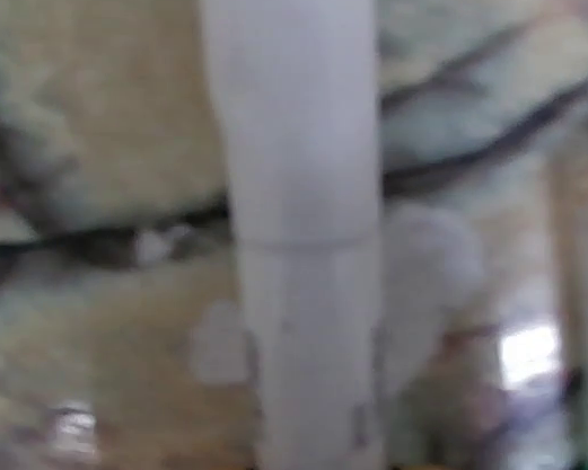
The estimated depth of the whitish cap at x=289, y=65 from the camera is 6.5cm.
The range from the camera to point x=538, y=20 is 7.7cm.
As the crow flies, the white pen at x=306, y=347 to point x=493, y=242 is 2.6cm.
Point x=114, y=95 has a depth from the camera of 7.9cm.
From the whitish cap at x=289, y=65 to point x=173, y=215 it is 2.6cm.
The white pen at x=306, y=347 has a depth from the camera of 7.5cm.
Measured point to point, point x=534, y=275 and point x=538, y=20 are 3.0cm apart.
